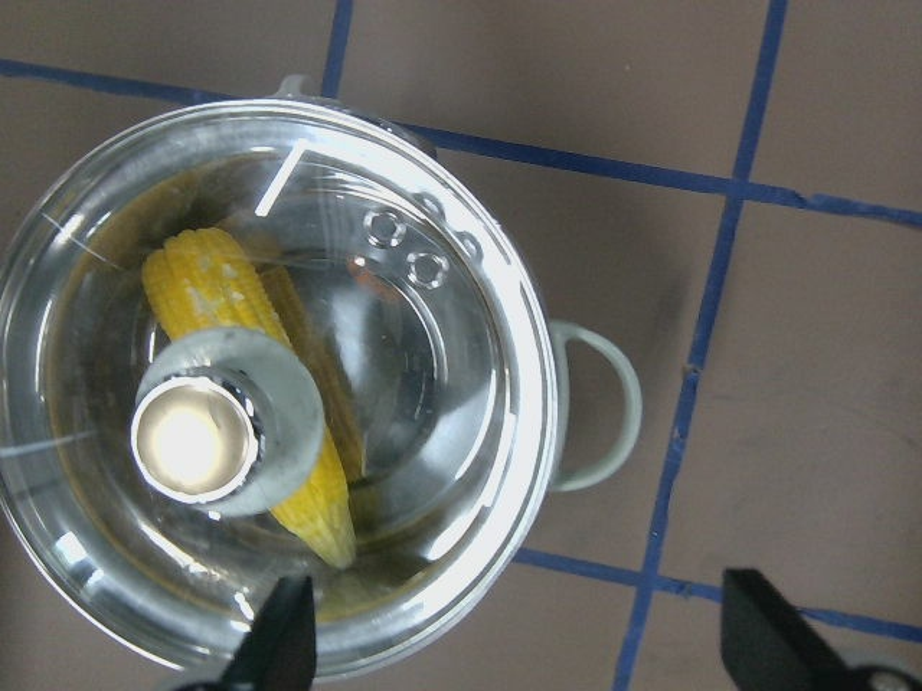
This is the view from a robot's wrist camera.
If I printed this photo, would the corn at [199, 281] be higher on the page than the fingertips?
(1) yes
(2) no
1
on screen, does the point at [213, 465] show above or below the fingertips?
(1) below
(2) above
2
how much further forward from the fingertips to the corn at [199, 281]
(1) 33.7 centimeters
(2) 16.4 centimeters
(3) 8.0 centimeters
2
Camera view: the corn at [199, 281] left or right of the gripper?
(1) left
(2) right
1
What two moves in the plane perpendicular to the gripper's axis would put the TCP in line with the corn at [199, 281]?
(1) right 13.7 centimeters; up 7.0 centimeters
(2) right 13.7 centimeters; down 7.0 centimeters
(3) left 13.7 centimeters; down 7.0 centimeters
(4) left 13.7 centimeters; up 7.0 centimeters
4
